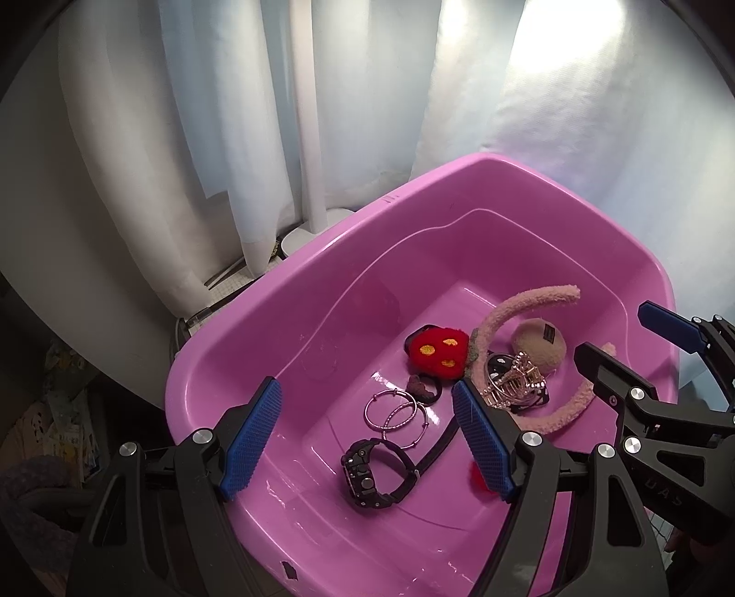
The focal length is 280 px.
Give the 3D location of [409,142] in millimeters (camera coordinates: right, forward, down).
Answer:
(67, 404, -272)

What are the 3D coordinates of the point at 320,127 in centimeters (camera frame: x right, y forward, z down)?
(-6.0, 29.9, -22.6)

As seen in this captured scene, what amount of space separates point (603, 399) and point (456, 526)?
20.9 cm

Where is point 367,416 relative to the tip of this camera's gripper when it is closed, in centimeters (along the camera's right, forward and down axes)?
(-0.1, 14.7, 7.7)

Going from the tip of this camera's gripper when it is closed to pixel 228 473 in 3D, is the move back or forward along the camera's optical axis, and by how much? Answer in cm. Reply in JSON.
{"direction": "back", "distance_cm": 6.7}

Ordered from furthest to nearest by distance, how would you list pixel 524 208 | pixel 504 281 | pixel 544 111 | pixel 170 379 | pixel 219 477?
pixel 504 281
pixel 524 208
pixel 544 111
pixel 170 379
pixel 219 477

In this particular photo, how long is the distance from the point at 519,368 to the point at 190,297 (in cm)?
41.6

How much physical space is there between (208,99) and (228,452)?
1.029 ft

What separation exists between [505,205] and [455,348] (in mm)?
167

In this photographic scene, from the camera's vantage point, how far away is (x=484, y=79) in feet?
0.77

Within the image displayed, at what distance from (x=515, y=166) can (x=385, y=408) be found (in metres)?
0.29

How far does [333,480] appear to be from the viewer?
23.9cm

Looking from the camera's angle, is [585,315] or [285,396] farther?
[585,315]

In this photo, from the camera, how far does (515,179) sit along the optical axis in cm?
24.6

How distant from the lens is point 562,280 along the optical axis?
0.27 m

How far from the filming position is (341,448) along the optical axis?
260mm

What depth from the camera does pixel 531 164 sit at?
0.23 m

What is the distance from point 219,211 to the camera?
1.126ft

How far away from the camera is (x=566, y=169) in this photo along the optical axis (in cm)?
21.1

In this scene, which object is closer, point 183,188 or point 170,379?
point 170,379

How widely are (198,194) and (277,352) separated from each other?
0.28m

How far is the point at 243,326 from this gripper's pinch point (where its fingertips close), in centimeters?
6.8

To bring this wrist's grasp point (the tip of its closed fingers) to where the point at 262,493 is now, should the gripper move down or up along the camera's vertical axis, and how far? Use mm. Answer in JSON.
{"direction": "down", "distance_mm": 51}

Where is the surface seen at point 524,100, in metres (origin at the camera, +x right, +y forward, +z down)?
(0.147, 0.182, -0.195)

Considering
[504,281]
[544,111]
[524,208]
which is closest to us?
[544,111]

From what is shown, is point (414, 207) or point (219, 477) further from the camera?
point (414, 207)

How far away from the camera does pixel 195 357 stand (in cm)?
11.7
